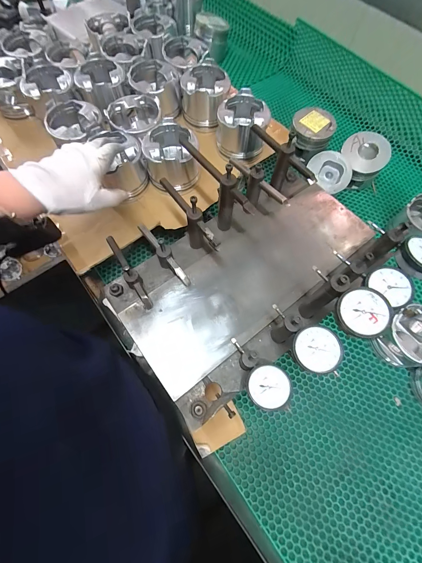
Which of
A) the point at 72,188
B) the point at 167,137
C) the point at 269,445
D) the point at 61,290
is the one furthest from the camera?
the point at 61,290

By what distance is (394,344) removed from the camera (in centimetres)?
44.6

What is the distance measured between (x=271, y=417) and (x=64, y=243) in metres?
0.492

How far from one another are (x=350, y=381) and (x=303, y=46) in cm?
97.6

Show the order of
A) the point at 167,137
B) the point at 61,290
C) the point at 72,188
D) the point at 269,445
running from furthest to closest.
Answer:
the point at 61,290 → the point at 167,137 → the point at 269,445 → the point at 72,188

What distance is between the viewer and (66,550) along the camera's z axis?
1.045ft

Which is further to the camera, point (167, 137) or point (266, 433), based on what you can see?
point (167, 137)

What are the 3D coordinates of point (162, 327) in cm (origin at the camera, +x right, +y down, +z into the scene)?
(-7.2, 6.8, 38.0)

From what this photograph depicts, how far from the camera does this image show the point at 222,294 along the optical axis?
0.401 metres

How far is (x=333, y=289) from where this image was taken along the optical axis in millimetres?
298

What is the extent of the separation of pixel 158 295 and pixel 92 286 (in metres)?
0.232

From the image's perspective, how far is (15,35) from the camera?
0.622 m

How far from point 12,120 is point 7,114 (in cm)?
1.7

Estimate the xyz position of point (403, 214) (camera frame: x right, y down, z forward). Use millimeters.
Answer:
(419, -146, 558)

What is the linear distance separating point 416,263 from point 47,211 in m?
0.472

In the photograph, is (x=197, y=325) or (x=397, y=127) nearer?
(x=197, y=325)

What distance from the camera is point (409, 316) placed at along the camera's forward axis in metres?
0.479

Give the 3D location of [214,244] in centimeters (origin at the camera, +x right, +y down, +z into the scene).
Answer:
(0.4, -5.3, 36.4)

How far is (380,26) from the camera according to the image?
697mm

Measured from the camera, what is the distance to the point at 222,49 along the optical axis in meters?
0.847

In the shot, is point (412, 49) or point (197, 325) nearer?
point (197, 325)

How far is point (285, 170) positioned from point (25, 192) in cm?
38.5

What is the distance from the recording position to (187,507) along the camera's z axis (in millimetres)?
360
